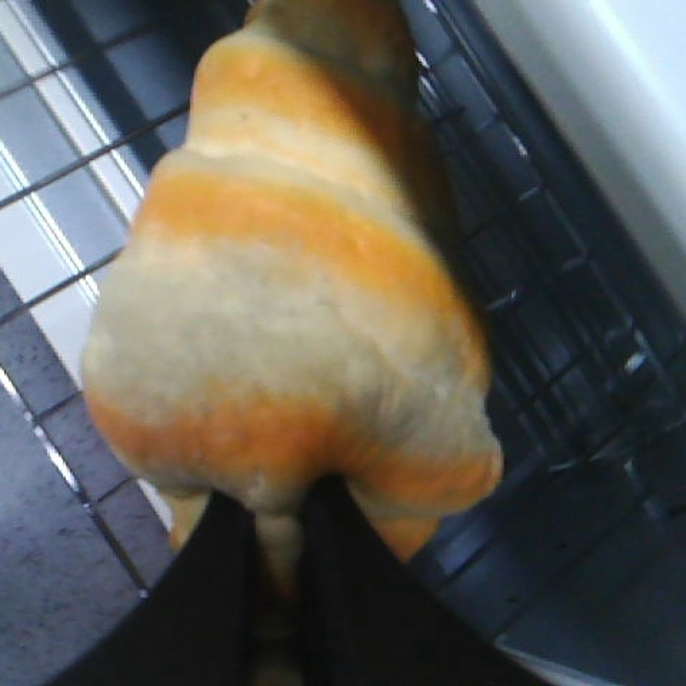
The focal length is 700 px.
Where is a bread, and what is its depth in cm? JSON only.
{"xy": [286, 339], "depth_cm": 11.2}
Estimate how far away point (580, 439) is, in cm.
23.1
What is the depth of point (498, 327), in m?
0.246
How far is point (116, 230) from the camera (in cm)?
20.9
